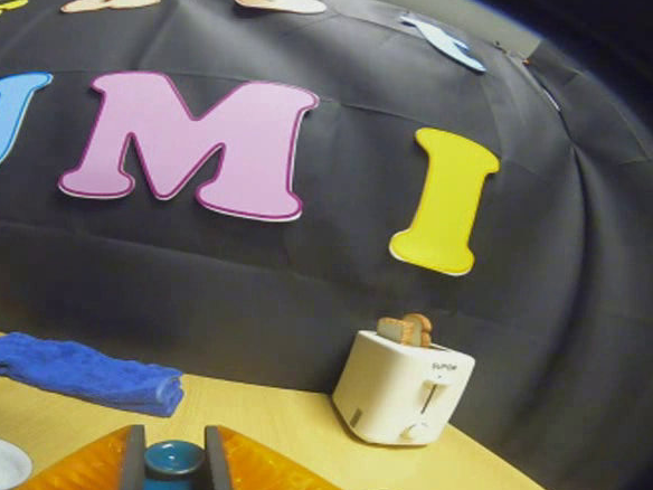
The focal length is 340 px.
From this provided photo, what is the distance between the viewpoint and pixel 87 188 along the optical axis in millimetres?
403

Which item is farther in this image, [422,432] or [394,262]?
[394,262]

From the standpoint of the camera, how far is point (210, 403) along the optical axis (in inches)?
15.15

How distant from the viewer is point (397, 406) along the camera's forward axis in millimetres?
374

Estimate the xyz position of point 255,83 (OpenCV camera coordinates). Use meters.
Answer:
(-0.075, -0.312, 0.496)

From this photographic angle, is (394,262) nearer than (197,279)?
No

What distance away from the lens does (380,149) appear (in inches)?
22.40

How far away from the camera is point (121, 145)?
0.419 metres

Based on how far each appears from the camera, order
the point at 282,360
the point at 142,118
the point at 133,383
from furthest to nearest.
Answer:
the point at 282,360 → the point at 142,118 → the point at 133,383

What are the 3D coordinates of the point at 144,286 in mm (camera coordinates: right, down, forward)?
(-265, 67, 441)

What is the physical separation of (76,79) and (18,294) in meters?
0.447

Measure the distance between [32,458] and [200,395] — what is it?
0.278 m

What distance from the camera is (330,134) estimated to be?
53.7cm

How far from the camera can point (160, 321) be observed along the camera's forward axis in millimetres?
451

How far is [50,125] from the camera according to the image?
1.232ft

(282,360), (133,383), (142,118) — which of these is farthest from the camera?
(282,360)

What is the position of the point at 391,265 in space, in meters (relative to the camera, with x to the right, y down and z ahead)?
(0.117, 0.033, 0.576)

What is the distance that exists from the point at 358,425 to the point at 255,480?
0.358 m

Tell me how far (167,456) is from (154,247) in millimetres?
410

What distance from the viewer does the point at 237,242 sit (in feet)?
1.592

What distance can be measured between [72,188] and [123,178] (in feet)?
0.273

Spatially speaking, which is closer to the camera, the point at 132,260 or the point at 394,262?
the point at 132,260

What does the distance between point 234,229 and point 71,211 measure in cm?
25.0
